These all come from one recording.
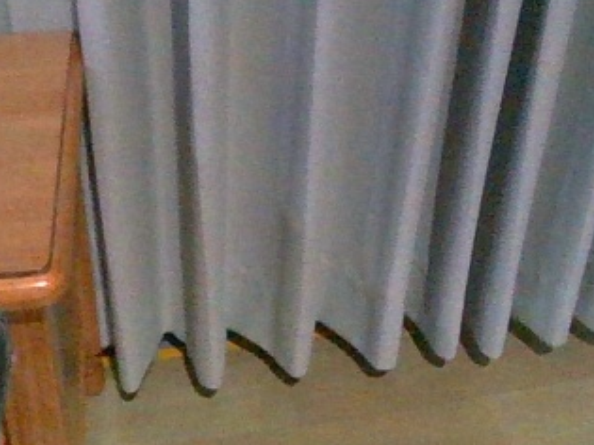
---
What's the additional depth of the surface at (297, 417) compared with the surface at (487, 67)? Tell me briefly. 16.8 cm farther.
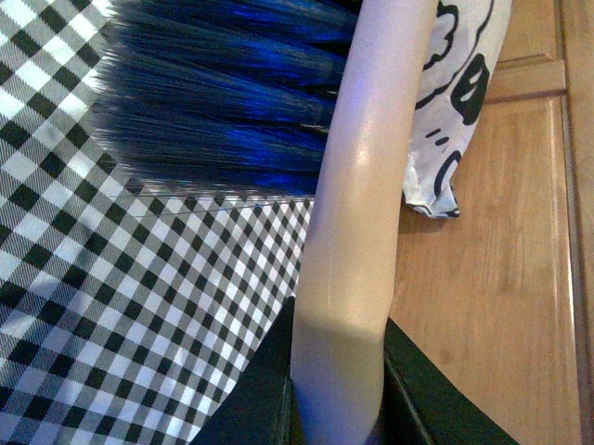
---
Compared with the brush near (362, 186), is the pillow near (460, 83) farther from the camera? yes
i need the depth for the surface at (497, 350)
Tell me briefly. 37.3 cm or so.
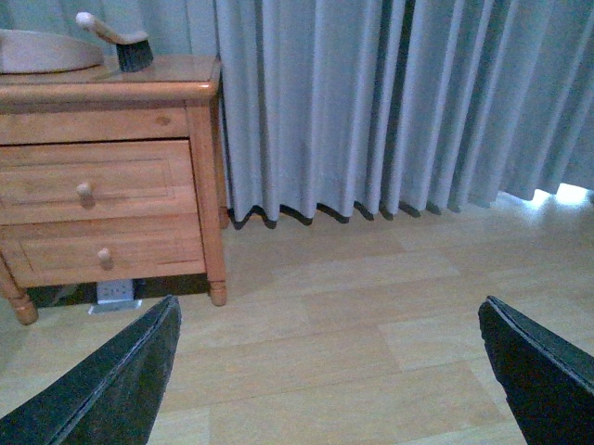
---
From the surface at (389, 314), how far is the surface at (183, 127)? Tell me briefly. They're about 63.3 cm apart.
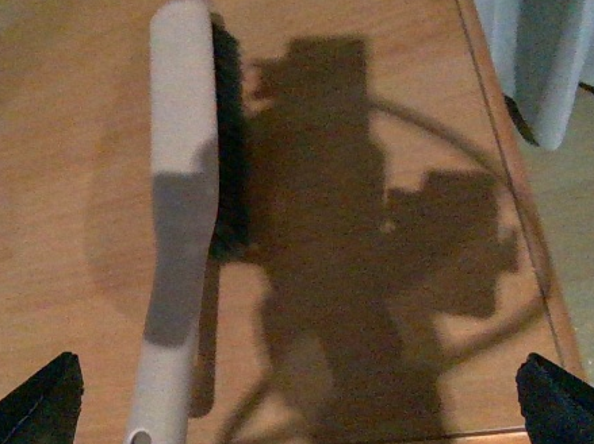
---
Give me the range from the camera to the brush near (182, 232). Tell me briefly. Somewhere near 27.7 cm.
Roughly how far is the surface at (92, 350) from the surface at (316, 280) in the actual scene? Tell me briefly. It's about 14.5 cm.
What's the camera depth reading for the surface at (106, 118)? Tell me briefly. It's roughly 37.5 cm from the lens.
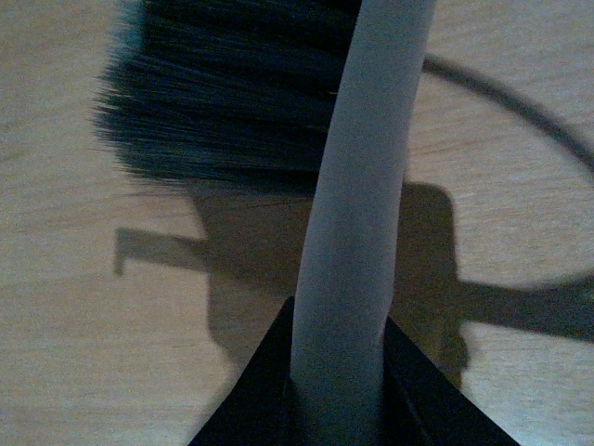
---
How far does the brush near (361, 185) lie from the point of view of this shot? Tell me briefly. Around 7.8 cm.
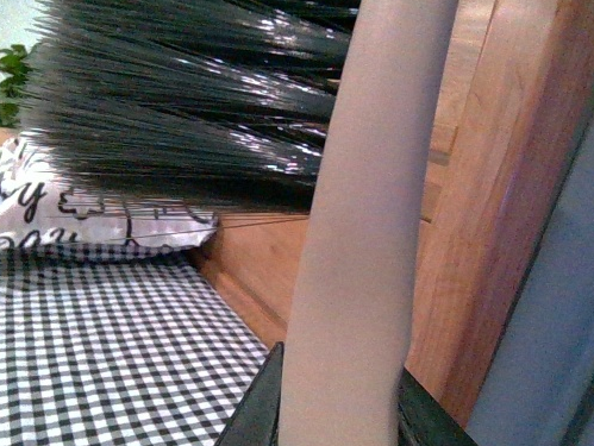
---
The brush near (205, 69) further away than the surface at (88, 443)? no
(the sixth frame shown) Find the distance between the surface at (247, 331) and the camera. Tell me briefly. Maybe 68.9 cm.
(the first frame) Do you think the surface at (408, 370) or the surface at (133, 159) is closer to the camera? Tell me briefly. The nearer one is the surface at (133, 159).
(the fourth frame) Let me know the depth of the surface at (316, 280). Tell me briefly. Roughly 29.7 cm.
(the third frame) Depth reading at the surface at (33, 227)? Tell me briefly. 70.3 cm.
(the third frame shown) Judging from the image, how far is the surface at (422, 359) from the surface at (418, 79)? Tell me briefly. Around 69.2 cm.
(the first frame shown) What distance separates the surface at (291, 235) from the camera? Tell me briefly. Roughly 92.2 cm.
